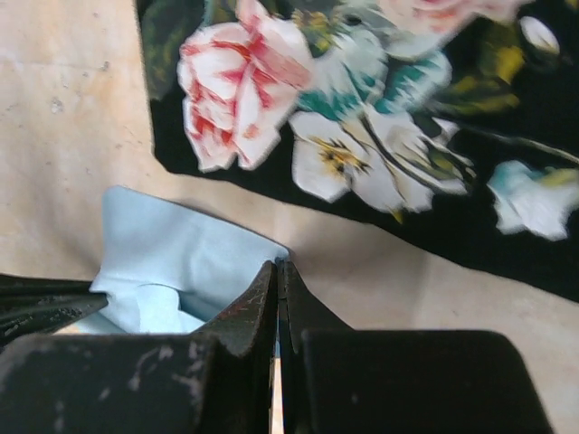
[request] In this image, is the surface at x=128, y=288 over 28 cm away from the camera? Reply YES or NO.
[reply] NO
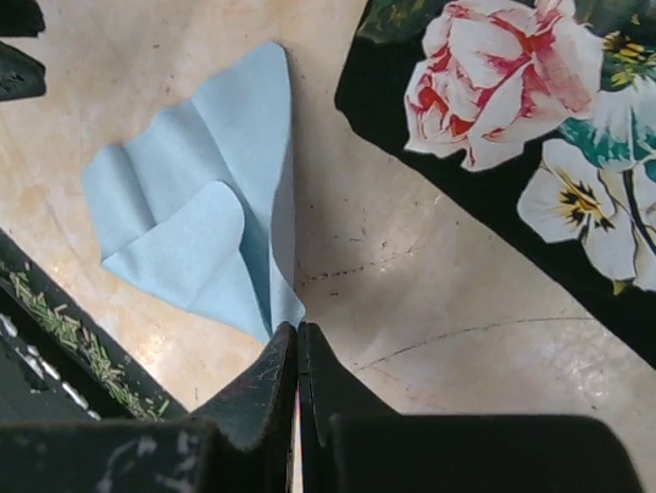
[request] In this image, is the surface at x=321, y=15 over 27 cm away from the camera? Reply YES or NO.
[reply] NO
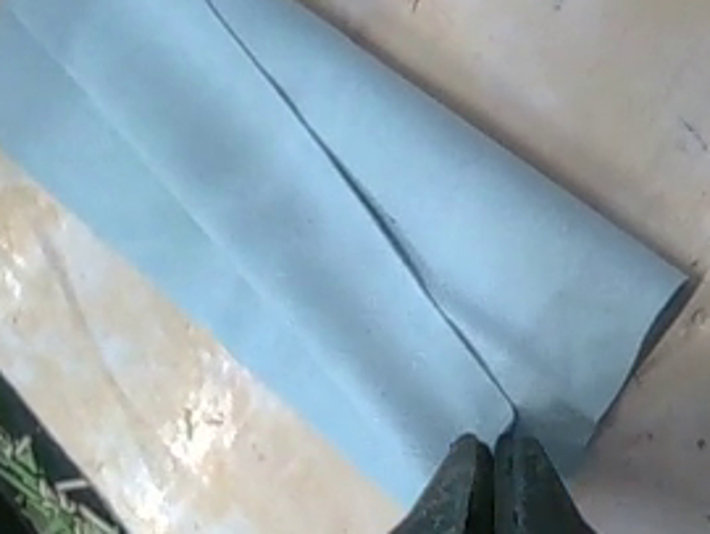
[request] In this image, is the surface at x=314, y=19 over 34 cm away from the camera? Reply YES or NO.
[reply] NO
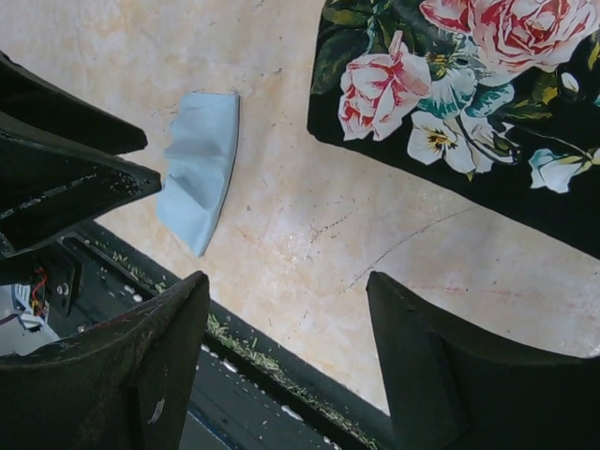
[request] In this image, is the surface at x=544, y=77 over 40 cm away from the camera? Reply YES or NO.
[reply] NO
